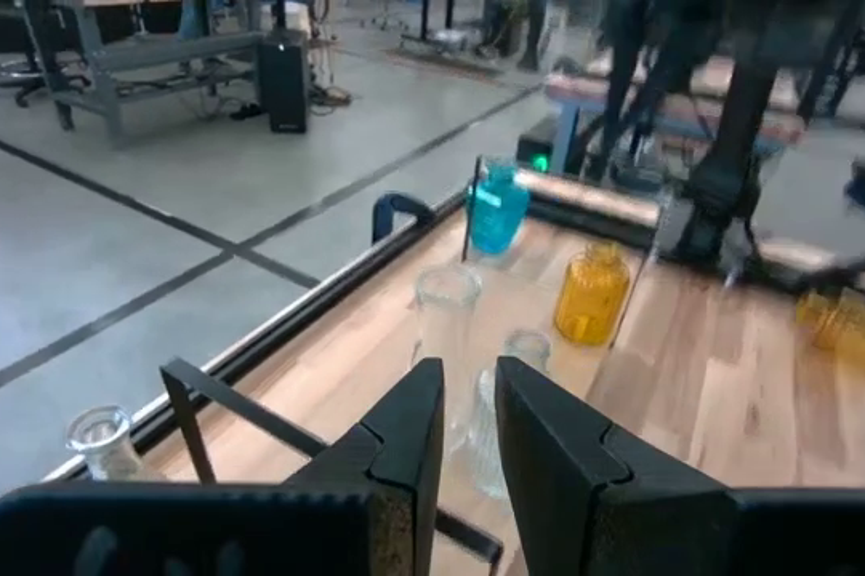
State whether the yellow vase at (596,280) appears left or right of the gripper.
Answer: right
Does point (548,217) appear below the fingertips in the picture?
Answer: no
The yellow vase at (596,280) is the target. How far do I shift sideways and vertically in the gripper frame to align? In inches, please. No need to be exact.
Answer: 6 right; 4 down
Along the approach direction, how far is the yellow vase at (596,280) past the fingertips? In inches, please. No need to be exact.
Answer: 15
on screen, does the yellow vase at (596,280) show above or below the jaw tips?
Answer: above
